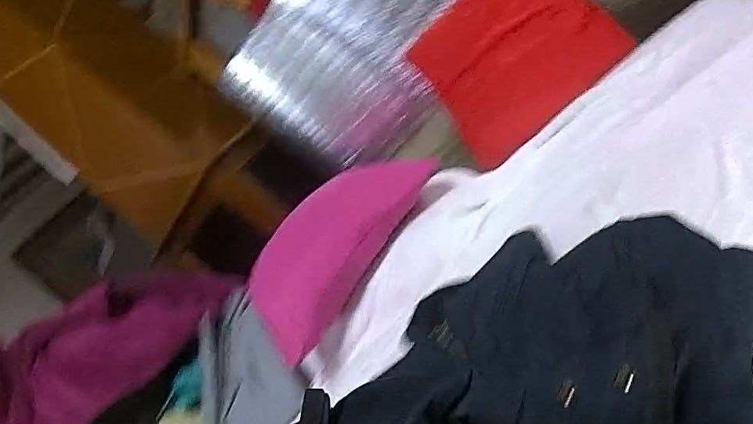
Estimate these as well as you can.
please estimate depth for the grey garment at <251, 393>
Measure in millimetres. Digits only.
898
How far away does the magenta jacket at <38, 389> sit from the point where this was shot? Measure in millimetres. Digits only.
846
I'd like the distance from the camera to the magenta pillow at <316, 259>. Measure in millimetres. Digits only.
761
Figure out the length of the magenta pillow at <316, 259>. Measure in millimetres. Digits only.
331
